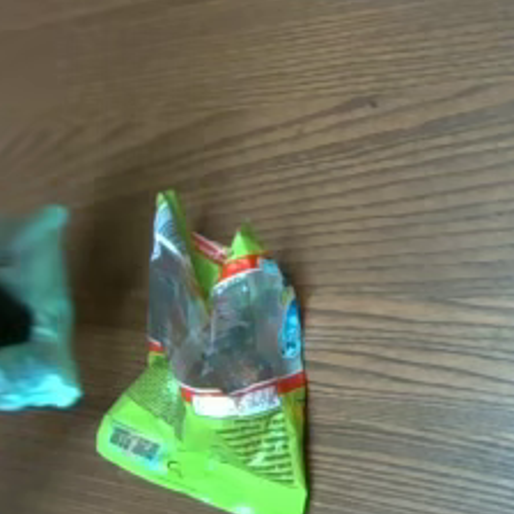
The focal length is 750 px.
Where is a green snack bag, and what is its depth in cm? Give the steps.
Position in the image: (200, 432)
Edges: (195, 496), (258, 244)
Apparent span = sqrt((258 - 195)**2 + (496 - 244)**2) = 260 px
True span ~ 15.3 cm
Depth = focal length * true span / apparent span = 750 * 15.3 / 260 = 44.1 cm
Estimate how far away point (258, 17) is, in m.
0.493
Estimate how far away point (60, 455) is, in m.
0.508
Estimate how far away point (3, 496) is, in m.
0.526
